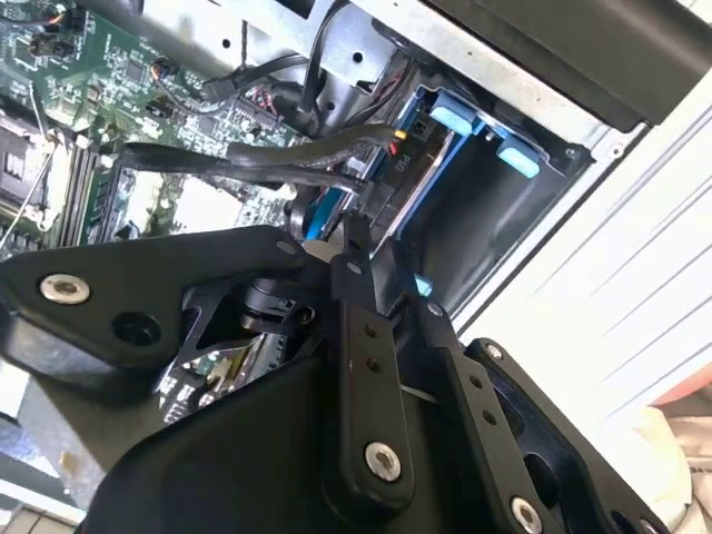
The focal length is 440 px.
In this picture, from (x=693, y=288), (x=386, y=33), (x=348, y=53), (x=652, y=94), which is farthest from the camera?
(x=693, y=288)

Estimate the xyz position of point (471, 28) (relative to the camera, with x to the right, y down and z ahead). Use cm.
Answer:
(3.7, -7.5, 13.8)

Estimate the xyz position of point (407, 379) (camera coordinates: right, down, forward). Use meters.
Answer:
(0.013, 0.027, 0.106)

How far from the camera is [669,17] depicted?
133 millimetres

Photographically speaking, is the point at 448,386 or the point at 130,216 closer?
the point at 448,386

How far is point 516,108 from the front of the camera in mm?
148

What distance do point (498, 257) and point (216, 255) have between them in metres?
0.139

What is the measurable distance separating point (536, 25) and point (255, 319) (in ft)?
0.398

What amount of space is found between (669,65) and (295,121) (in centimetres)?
22.7

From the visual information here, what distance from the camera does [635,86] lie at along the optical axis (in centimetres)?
13.9

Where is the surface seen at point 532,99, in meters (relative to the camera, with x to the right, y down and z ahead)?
(0.059, -0.055, 0.145)

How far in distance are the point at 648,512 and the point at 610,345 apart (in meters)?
0.366

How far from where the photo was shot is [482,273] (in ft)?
0.673

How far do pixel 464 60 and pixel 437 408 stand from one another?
0.111m

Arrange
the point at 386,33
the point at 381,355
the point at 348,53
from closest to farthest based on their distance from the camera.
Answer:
the point at 381,355, the point at 386,33, the point at 348,53

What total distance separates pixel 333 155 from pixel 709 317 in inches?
15.13

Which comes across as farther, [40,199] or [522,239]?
[40,199]

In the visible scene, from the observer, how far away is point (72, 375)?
0.210ft

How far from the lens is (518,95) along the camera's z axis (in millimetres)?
145

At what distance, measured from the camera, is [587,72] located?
0.138m

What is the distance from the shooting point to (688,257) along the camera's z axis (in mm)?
344

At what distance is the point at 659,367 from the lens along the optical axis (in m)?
0.404

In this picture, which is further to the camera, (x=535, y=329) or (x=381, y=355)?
(x=535, y=329)
